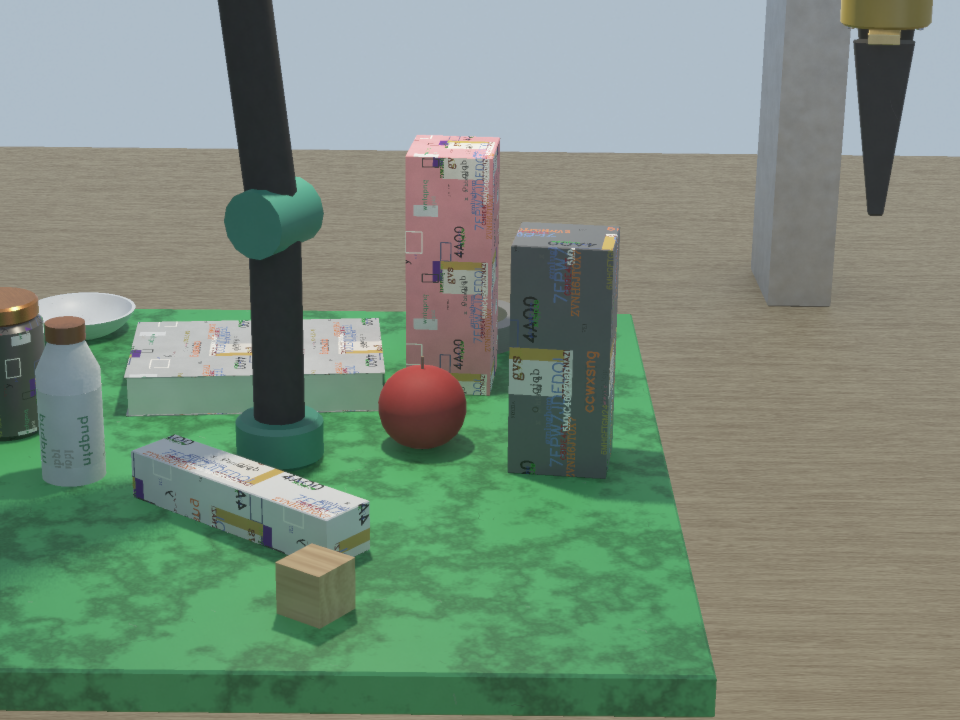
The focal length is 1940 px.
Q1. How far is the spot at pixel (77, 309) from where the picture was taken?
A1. 1.85 m

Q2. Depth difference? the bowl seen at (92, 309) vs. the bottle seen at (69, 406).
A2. 0.40 m

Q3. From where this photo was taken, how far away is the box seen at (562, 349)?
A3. 1.47 m

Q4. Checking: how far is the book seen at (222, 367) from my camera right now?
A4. 1.63 m

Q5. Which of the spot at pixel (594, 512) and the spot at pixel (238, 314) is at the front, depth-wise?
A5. The spot at pixel (594, 512)

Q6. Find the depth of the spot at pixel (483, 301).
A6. 1.64 m

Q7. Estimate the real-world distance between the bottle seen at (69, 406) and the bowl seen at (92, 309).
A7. 0.41 m

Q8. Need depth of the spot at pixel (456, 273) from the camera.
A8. 1.64 m

